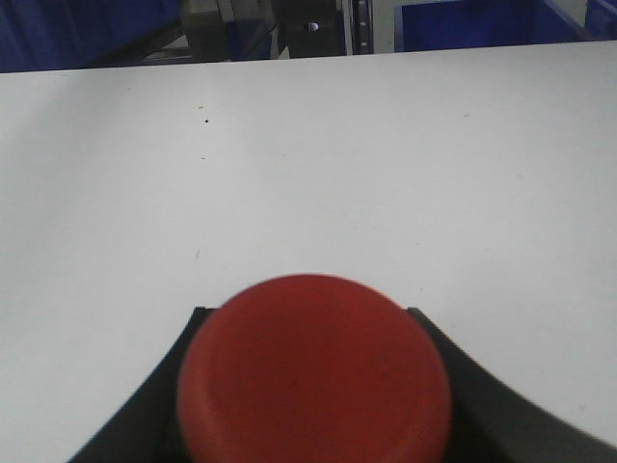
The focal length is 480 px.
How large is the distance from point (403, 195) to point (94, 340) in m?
0.124

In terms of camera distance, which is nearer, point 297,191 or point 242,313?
point 242,313

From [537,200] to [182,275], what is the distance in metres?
0.135

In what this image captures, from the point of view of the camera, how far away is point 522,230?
0.555ft

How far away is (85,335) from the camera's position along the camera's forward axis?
162mm

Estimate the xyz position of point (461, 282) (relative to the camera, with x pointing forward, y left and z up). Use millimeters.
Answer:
(155, -49, -21)

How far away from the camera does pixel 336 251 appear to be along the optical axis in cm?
17.3

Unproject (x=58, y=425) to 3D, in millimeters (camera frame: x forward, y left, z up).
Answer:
(138, 73, -60)

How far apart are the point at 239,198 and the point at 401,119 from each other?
89 mm

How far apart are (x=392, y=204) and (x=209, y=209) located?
76 millimetres

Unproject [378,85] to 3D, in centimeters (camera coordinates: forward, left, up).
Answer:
(26.0, -3.7, 7.2)

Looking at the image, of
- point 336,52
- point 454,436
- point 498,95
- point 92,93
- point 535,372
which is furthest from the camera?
point 336,52

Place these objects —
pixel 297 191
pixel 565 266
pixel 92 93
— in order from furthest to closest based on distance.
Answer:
pixel 92 93, pixel 297 191, pixel 565 266

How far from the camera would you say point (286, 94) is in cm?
26.7

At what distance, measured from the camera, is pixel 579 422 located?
0.395ft

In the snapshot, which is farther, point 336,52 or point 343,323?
point 336,52

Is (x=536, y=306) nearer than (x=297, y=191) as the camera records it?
Yes

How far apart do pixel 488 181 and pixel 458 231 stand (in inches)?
1.24

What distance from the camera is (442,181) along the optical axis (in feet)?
0.636

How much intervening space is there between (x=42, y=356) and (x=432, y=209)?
5.72 inches

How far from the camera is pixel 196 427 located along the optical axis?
6.9cm

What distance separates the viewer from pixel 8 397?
14.6cm

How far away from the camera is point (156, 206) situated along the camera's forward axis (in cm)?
20.8
